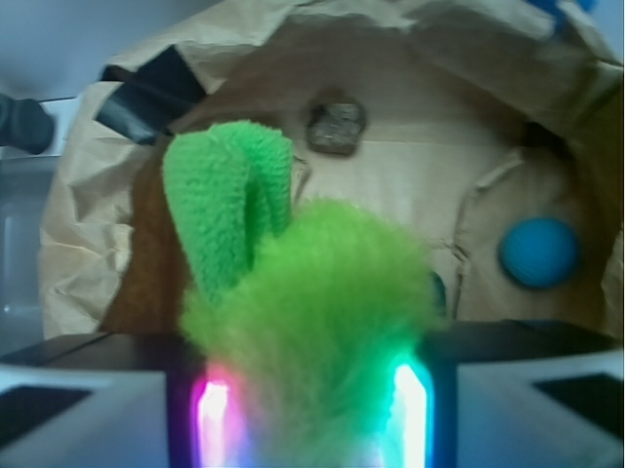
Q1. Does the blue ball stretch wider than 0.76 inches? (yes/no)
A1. yes

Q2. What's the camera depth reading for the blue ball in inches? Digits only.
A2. 6.8

